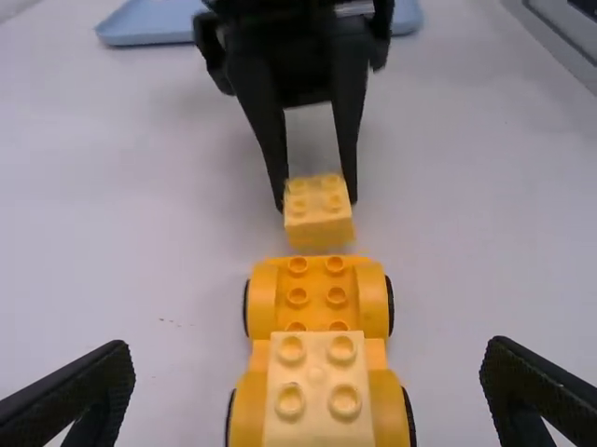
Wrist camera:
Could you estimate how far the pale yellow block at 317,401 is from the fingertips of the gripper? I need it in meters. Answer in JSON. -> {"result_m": 0.021}
